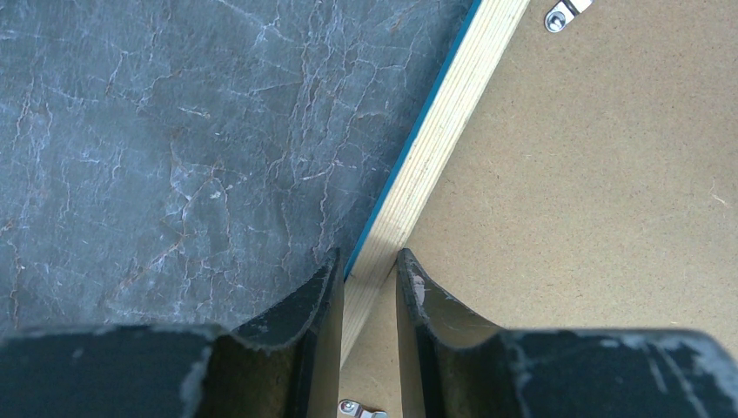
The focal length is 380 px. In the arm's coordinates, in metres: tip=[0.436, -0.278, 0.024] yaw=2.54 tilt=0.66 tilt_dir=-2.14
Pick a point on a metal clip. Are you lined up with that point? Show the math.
Metal clip: pixel (557, 25)
Where the gripper would land if it went straight down: (370, 257)
Error right in the picture ≈ 0.067 m
Error up in the picture ≈ 0.085 m
Picture right, in the arm's axes = (cos(yaw), sin(yaw)) = (cos(2.54), sin(2.54)) = (-0.824, 0.566)
Picture up, in the arm's axes = (-sin(yaw), cos(yaw)) = (-0.566, -0.824)
Move = error right × picture right + error up × picture up = 0.067 × (-0.824, 0.566) + 0.085 × (-0.566, -0.824) = (-0.103, -0.032) m
Target = tip + move = (0.436, -0.278) + (-0.103, -0.032) = (0.333, -0.310) m
Length of the move = √((-0.103)² + (-0.032)²) = 0.108 m
Lined up (within 0.02 m)? 0.108 ≥ 0.02, so no
